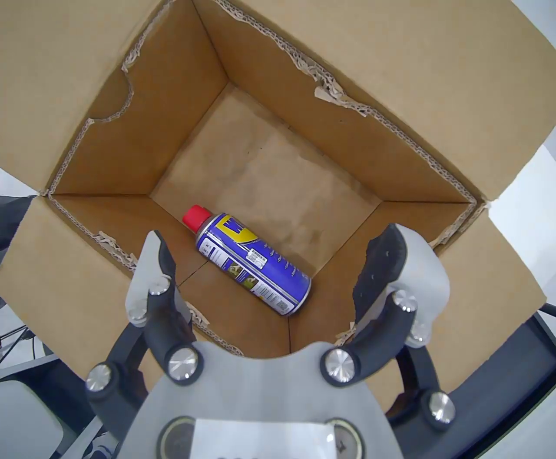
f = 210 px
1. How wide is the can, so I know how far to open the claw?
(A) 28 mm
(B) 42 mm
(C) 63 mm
C
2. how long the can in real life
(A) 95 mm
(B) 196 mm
B
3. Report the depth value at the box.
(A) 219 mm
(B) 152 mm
B
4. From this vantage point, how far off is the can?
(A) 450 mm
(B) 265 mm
B
